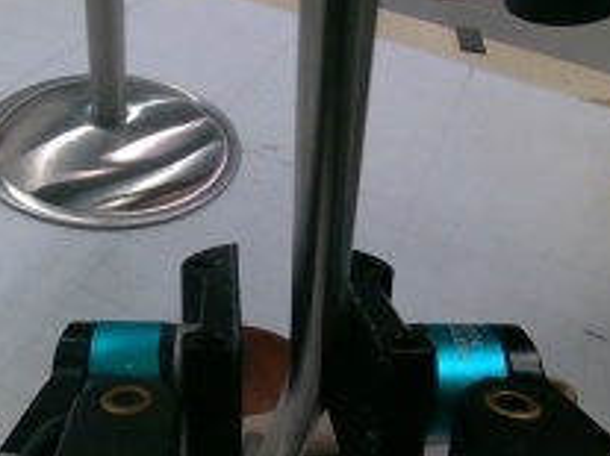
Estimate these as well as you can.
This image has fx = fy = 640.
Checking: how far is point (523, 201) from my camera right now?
392 millimetres.
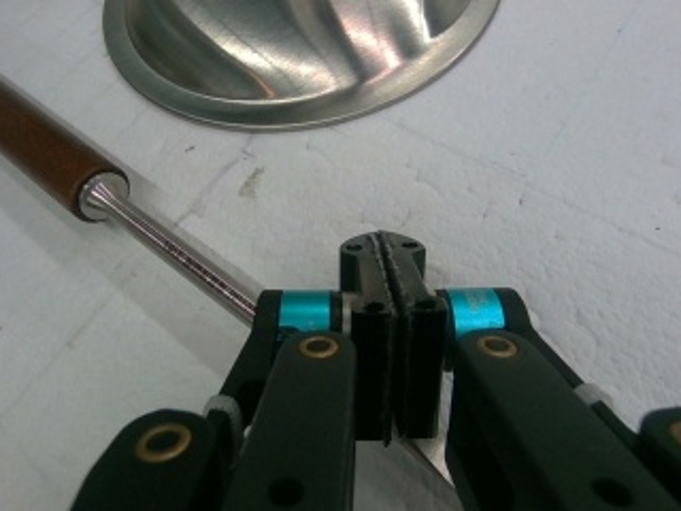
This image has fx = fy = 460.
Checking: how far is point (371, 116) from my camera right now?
138 millimetres.
